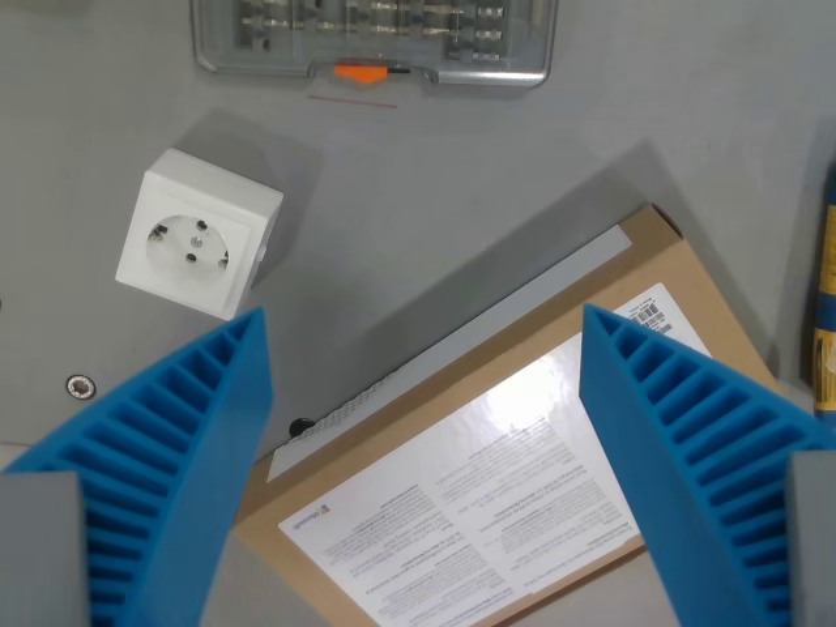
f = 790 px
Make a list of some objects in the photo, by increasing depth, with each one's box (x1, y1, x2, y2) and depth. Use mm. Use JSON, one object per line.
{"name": "brown cardboard box", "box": [235, 208, 776, 626], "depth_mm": 384}
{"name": "white power socket", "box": [116, 149, 283, 320], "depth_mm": 404}

